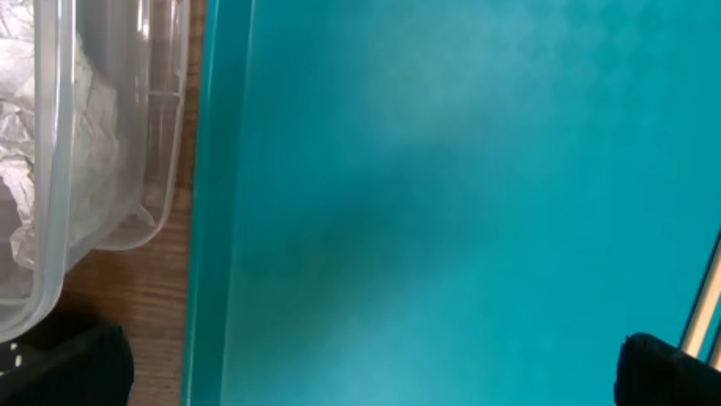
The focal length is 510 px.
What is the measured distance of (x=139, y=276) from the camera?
0.814ft

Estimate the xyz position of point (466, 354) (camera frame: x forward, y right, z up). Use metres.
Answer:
(0.262, 0.054, -0.077)

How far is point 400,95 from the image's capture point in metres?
0.231

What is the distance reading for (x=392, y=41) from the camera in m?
0.225

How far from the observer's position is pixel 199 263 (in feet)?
0.763

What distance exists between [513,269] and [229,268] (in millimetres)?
138

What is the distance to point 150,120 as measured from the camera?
22.6 centimetres

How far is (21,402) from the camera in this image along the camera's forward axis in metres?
0.070

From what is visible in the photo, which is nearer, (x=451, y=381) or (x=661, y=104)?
(x=661, y=104)

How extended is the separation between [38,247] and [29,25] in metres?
0.111

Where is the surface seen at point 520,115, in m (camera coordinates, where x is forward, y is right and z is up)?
(0.234, 0.075, 0.041)

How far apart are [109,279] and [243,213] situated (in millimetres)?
72

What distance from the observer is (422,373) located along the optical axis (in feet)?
0.866

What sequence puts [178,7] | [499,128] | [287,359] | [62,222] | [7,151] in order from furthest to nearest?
[287,359] → [499,128] → [178,7] → [7,151] → [62,222]

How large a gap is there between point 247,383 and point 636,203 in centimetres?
21.2

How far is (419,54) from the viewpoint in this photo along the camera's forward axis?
22.6cm

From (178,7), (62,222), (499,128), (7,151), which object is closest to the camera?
(62,222)

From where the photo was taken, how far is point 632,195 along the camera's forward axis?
0.245 metres

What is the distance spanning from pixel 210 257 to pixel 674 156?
0.740 feet

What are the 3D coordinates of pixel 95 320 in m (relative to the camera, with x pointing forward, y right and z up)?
(0.253, -0.128, -0.056)

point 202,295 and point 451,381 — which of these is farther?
point 451,381

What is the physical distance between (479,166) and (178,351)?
173 mm

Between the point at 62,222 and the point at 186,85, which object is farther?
the point at 186,85
